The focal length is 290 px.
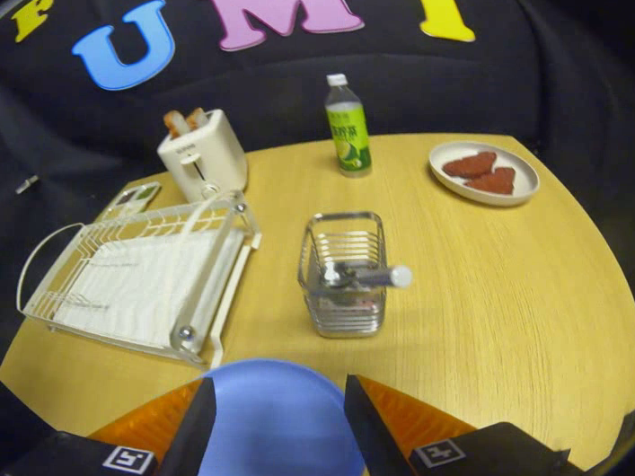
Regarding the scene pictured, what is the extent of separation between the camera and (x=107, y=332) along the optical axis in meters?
0.332

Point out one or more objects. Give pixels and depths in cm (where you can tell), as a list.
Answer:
- wire basket [342,284]
- desk [507,312]: 25.9 cm

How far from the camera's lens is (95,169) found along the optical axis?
0.777 metres

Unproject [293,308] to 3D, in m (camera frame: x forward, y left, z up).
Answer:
(0.324, 0.027, -0.091)

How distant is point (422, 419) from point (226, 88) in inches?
31.43

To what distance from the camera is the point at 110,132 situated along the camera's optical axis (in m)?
0.686

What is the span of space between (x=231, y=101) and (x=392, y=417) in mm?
788

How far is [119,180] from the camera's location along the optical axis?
0.820m

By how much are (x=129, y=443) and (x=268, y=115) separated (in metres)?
0.780

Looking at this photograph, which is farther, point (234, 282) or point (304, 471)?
point (234, 282)

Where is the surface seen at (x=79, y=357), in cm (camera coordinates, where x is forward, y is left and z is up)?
(31.1, 37.0, -20.5)

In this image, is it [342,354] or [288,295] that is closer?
[342,354]

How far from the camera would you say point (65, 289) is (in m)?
0.438

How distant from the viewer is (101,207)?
893 mm

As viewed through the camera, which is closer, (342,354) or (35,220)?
(342,354)

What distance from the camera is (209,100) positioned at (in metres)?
0.655

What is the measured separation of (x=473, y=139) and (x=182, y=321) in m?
0.685

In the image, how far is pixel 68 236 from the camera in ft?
2.680
